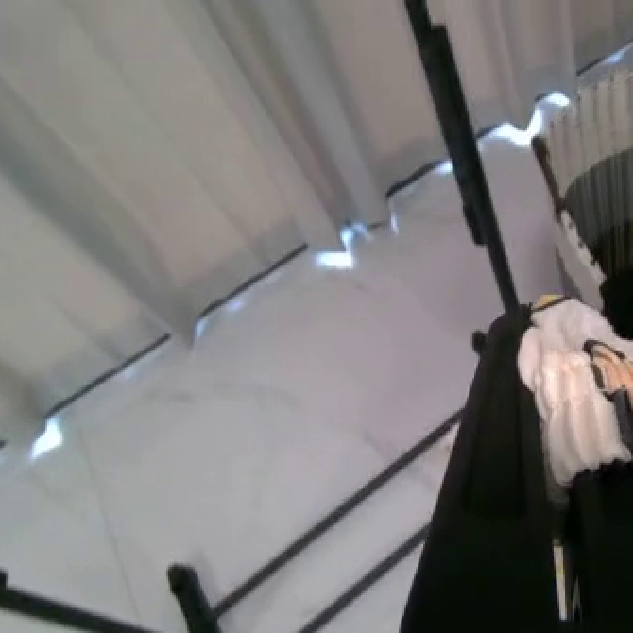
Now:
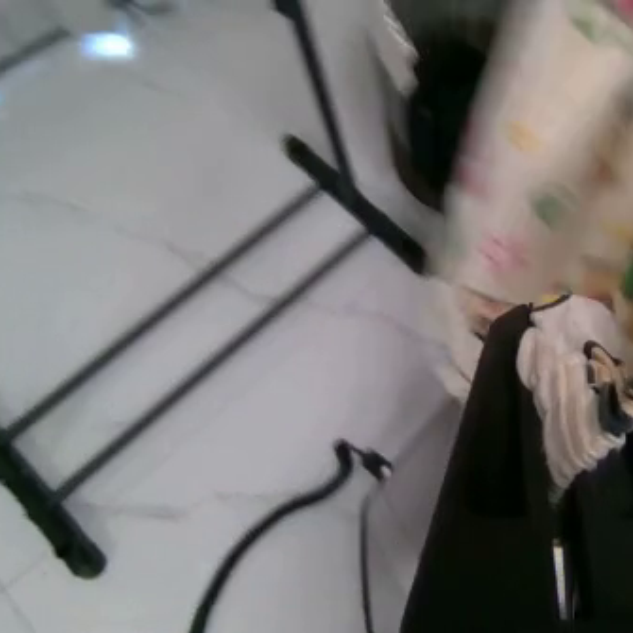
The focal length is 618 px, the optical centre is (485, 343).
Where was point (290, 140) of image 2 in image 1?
[475, 334]
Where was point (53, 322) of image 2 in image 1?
[264, 504]
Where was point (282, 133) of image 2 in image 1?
[471, 330]
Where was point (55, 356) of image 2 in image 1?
[262, 537]
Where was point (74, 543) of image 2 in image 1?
out of view
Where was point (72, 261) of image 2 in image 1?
[286, 447]
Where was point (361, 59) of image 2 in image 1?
[547, 259]
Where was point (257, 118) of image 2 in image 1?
[452, 315]
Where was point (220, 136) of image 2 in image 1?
[418, 333]
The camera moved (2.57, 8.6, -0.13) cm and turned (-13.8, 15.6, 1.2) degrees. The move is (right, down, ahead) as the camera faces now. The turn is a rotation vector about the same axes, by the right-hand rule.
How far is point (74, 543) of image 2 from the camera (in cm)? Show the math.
In image 1: out of view, so can't triangulate
Depth by eye ≈ 91.1 cm
